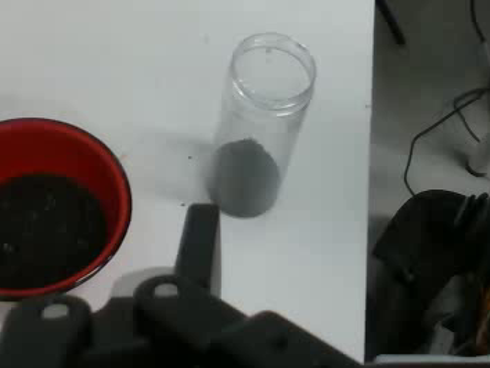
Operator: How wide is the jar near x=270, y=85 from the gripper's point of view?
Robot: 6.0 cm
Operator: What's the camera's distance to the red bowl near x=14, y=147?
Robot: 68.5 cm
